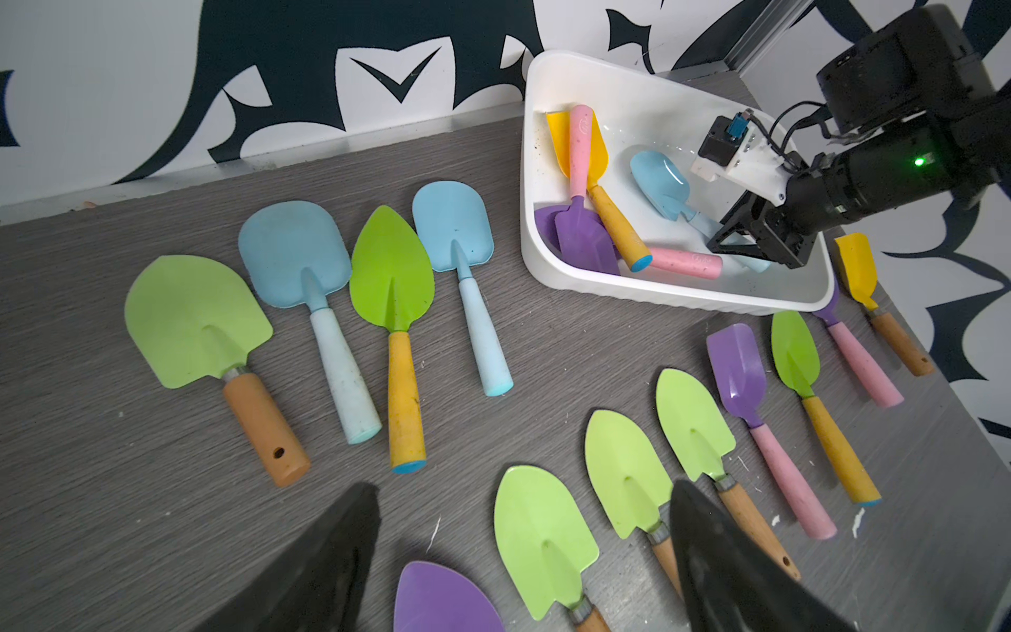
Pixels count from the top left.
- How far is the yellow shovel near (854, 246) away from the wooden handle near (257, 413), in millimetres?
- About 714 millimetres apart.
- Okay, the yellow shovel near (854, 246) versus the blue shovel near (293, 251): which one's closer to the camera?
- Closer: the blue shovel
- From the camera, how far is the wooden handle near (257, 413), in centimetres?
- It's about 24.1 centimetres away.
